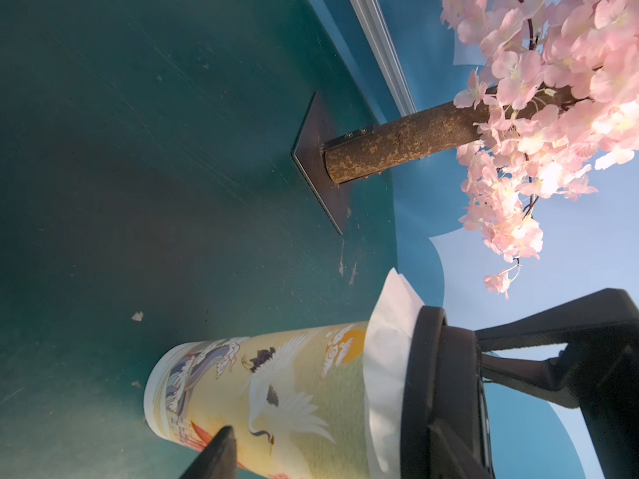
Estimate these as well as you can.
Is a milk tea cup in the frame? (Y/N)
Y.
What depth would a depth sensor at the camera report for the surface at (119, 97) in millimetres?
About 195 mm.
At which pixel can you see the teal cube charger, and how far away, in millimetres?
Not in the image.
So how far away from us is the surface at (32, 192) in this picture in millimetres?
About 153 mm.
